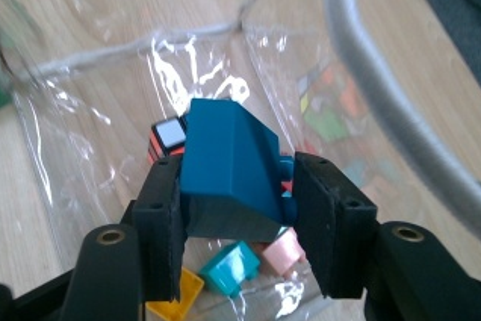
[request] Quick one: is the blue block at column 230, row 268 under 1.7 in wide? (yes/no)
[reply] Yes
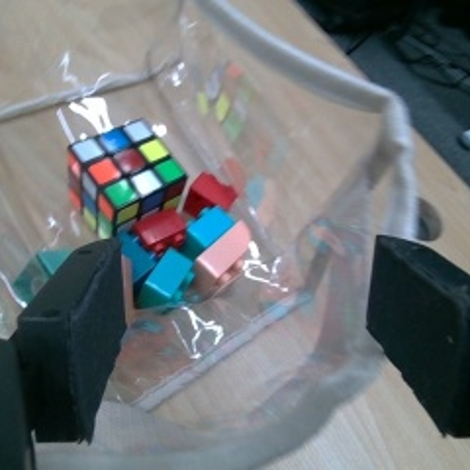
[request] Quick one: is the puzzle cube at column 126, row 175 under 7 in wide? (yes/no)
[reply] Yes
